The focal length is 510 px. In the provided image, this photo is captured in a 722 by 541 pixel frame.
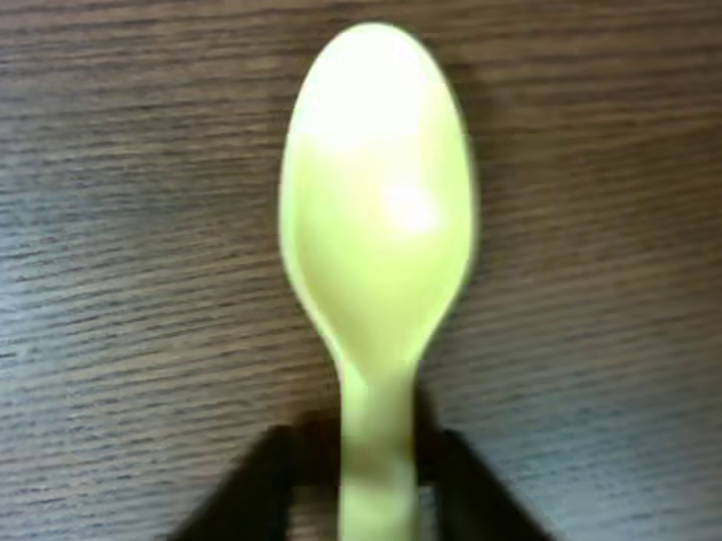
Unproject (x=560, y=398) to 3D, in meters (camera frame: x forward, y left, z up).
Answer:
(0.104, -0.041, -0.026)

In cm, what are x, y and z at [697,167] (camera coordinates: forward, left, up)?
(10.2, -6.8, 2.1)

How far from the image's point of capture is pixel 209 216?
9.6cm

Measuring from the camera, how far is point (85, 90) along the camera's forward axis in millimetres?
93

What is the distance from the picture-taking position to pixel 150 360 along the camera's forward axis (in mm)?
97

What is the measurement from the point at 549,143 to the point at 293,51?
5.3 centimetres

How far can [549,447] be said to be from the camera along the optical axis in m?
0.105

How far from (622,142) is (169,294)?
9.4cm

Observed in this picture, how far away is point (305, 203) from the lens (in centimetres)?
8.7

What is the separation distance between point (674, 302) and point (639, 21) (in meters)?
0.057

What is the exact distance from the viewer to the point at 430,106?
8.6 cm

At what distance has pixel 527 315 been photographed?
0.102 metres

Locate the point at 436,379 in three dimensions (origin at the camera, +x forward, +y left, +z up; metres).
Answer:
(0.101, -0.015, -0.022)

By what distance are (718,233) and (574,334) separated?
3.6 centimetres

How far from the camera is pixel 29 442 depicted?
9.7 centimetres

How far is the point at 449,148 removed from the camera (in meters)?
0.087

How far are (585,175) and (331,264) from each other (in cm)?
5.5
